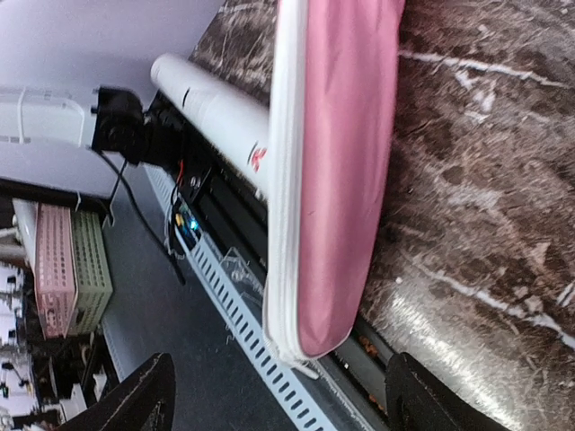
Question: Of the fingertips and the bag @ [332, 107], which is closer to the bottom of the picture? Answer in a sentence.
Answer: The fingertips are nearer the bottom of the picture than the bag @ [332, 107].

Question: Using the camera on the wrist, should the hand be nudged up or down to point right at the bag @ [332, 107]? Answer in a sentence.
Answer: To be aimed dead at the bag, I should move in my camera view up.

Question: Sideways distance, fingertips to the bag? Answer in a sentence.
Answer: The sideways correction needed to align the end effector with the bag is 3.1 cm right.

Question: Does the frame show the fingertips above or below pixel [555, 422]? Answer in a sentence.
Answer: In the frame, the fingertips are above pixel [555, 422].

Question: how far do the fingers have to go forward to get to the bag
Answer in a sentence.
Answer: The approach depth from the fingertips to the bag is about 12.1 cm.

